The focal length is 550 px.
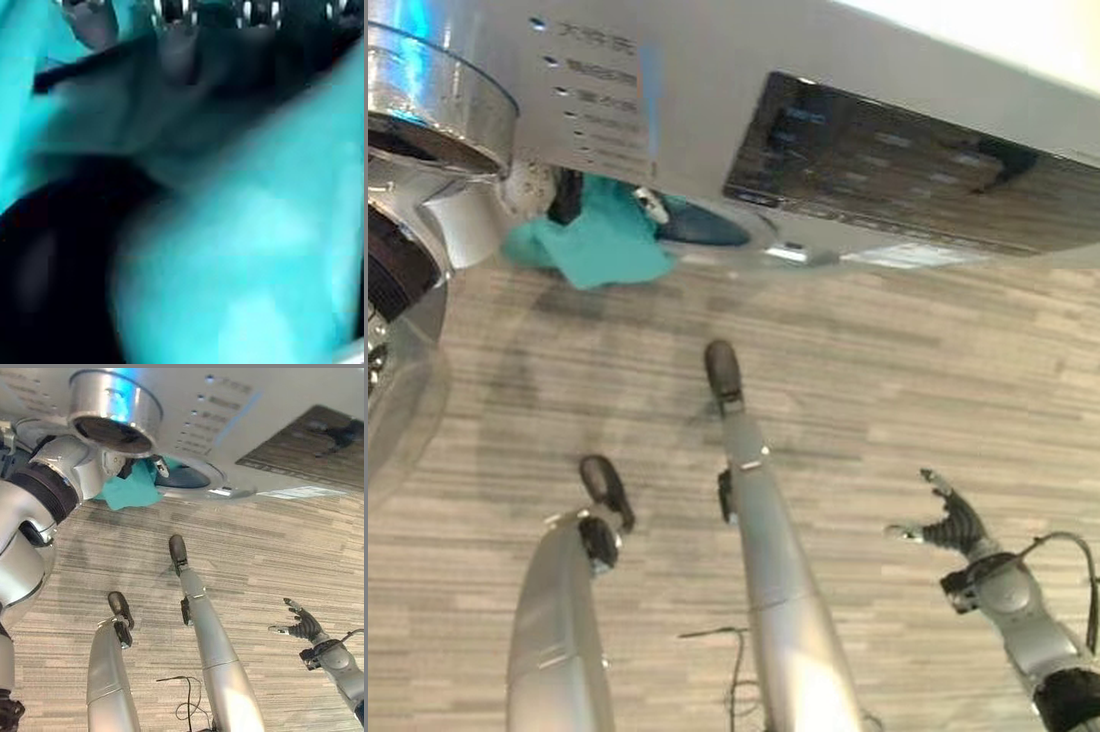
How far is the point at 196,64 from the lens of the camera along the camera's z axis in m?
0.16

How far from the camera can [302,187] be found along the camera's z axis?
0.476ft

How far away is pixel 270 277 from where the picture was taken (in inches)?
5.87

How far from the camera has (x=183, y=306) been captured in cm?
15.0

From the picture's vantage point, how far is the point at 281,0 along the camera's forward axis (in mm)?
130
